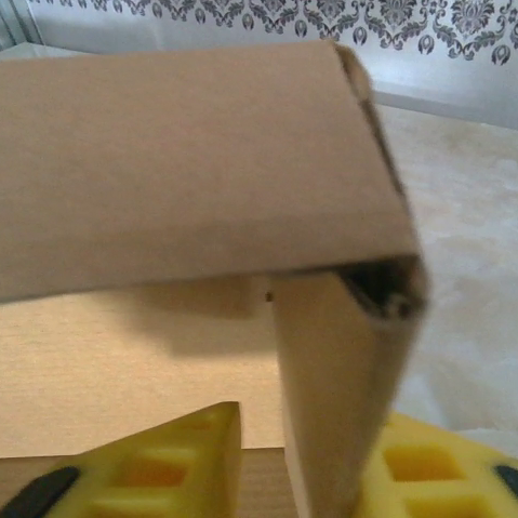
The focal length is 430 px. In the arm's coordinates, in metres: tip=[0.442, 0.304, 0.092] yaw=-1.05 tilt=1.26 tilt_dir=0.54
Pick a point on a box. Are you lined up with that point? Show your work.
Box: at (175, 228)
Spot straight below the gripper: (285, 423)
Error right in the image ≈ -0.007 m
Error up in the image ≈ -0.010 m, ignoring height (the point only appears above the landing spot because of the viewpoint)
Image right, in the arm's axes = (cos(yaw), sin(yaw)) = (cos(-1.05), sin(-1.05)) = (0.498, -0.867)
Image up, in the arm's axes = (-sin(yaw), cos(yaw)) = (0.867, 0.498)
Move = error right × image right + error up × image up = -0.007 × (0.498, -0.867) + (-0.010) × (0.867, 0.498) = (-0.012, 0.001) m
Goal = tip + move = (0.442, 0.304) + (-0.012, 0.001) = (0.430, 0.305) m
Length of the move = √((-0.012)² + 0.001²) = 0.012 m
Lined up (within 0.02 m)? 0.012 < 0.02, so yes
